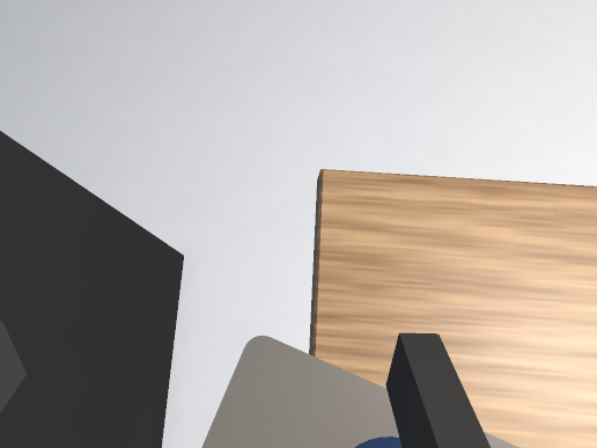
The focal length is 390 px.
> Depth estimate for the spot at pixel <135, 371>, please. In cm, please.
Approx. 61.3 centimetres.
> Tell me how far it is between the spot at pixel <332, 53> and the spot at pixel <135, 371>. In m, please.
Approx. 0.877 metres.
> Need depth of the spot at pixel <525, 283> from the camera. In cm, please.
Approx. 29.4 centimetres.
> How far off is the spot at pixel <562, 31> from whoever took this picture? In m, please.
Approx. 1.091 metres.
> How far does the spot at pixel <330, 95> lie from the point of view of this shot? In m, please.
Approx. 1.009 metres.
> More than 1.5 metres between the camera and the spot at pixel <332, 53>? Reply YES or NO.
NO.
